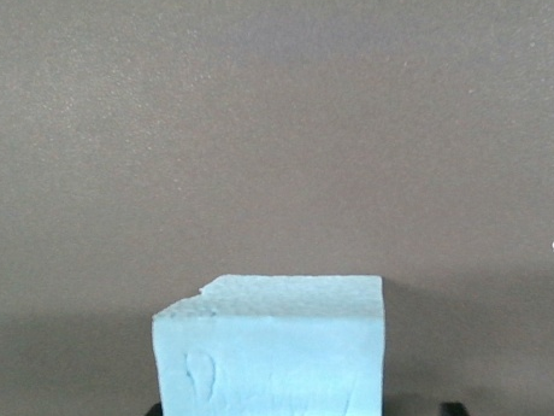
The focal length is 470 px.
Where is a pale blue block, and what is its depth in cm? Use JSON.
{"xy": [270, 362], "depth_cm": 11.2}
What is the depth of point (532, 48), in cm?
15.5
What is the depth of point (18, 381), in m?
0.18
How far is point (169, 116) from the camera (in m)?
0.16
